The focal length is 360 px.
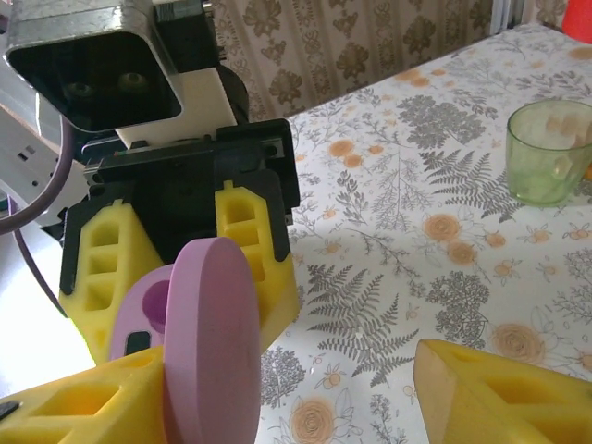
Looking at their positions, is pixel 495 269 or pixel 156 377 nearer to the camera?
pixel 156 377

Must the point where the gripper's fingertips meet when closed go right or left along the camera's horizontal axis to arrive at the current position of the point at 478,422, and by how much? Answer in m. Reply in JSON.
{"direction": "right", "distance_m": 0.030}

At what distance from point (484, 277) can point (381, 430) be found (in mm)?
180

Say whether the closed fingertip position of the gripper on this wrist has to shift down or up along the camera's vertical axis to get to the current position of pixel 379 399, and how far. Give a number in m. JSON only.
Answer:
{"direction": "down", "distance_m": 0.123}

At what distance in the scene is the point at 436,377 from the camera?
8.0 cm

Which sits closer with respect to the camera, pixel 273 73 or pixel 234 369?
pixel 234 369

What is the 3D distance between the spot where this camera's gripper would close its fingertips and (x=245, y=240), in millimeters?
59

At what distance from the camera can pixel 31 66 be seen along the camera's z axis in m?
0.107

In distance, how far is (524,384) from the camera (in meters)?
0.070

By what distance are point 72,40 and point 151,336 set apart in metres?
0.088

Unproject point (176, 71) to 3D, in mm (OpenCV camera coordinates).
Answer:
(-44, -54, 130)

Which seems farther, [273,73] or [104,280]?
[273,73]

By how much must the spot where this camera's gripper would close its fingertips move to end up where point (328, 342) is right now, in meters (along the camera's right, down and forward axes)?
(0.029, 0.088, 0.274)

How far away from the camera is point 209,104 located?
163 mm

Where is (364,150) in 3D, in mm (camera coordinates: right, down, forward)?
(101, -109, 551)

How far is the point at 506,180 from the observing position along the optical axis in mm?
437

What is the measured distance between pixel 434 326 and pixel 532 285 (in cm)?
10.4

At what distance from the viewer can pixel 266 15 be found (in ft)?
2.044

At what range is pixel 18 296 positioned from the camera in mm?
545

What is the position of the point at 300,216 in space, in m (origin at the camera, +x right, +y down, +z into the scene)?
(0.002, -0.007, 0.496)

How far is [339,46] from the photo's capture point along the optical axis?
2.264ft

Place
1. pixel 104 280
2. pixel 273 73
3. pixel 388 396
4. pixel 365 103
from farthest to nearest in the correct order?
pixel 273 73, pixel 365 103, pixel 388 396, pixel 104 280

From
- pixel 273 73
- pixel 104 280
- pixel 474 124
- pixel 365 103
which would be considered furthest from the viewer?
pixel 273 73

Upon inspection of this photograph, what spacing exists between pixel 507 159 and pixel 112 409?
17.04 inches

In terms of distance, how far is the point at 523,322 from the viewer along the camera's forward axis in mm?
328

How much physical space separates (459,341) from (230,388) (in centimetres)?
30.2

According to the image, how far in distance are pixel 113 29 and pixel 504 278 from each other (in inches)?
15.08
